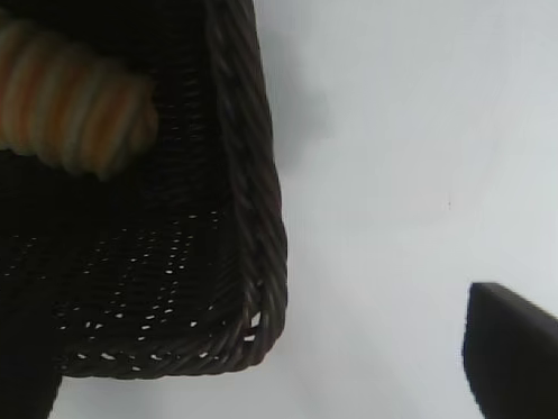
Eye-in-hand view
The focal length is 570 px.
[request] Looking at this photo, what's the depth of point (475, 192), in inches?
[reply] 10.7 inches
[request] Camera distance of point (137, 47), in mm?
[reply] 259 millimetres
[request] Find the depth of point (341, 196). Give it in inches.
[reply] 11.1 inches
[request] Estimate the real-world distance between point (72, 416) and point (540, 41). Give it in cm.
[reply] 31.5 centimetres
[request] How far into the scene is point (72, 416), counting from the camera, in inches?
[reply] 13.3 inches
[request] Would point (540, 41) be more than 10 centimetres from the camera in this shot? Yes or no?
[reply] yes
